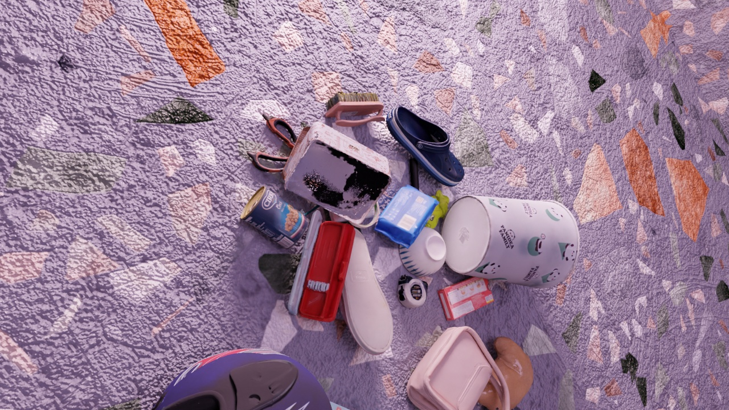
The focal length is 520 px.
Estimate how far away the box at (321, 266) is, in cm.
100.4
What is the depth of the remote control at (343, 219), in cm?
114.1
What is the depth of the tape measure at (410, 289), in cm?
117.0
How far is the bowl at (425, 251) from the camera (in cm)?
120.3
